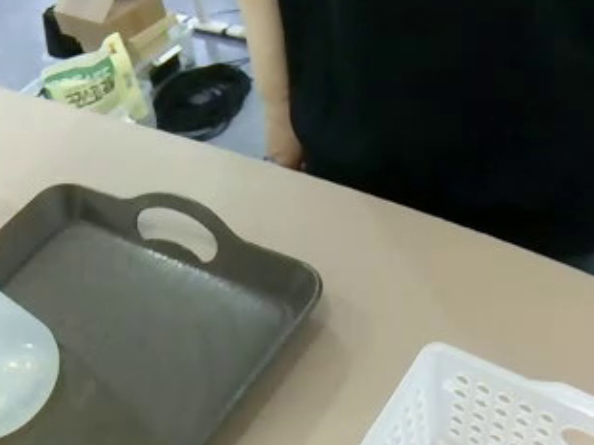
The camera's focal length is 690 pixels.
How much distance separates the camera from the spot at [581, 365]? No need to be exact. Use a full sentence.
From the viewpoint of this photo, the spot at [581, 365] is 40 cm away.

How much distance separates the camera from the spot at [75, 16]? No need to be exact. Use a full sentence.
From the viewpoint of this photo, the spot at [75, 16] is 218 cm away.

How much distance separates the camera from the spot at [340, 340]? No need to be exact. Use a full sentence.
From the viewpoint of this photo, the spot at [340, 340] is 45 cm away.

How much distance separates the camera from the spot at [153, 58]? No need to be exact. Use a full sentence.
From the viewpoint of this photo, the spot at [153, 58] is 228 cm away.

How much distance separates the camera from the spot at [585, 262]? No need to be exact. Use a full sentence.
From the viewpoint of this photo, the spot at [585, 262] is 63 cm away.

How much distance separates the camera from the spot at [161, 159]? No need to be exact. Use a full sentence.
From the viewpoint of this photo, the spot at [161, 159] is 62 cm away.

